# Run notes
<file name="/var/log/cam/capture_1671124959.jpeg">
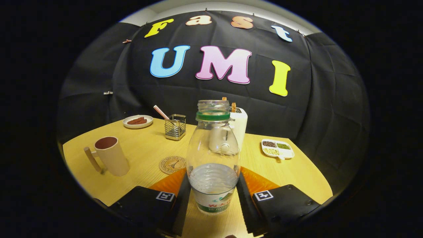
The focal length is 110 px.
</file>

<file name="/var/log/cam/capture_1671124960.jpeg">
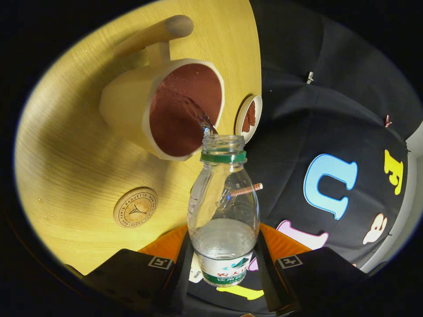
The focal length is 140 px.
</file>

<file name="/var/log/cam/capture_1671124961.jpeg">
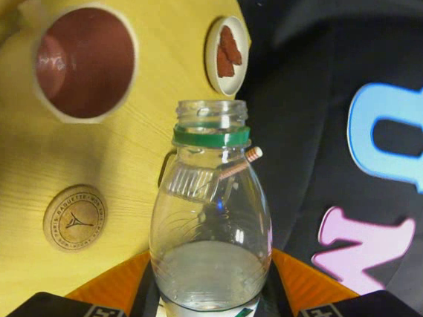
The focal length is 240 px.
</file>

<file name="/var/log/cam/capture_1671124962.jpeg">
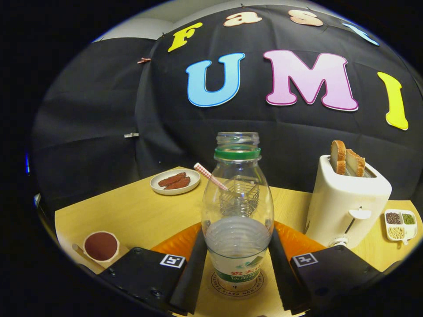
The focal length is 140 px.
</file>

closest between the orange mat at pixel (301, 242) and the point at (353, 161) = orange mat at pixel (301, 242)
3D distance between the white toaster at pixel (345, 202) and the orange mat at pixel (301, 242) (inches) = 4
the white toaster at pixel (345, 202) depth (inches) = 4
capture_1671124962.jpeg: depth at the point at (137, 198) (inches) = 18
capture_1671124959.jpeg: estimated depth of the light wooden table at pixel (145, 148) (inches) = 12
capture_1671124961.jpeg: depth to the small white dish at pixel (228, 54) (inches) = 19
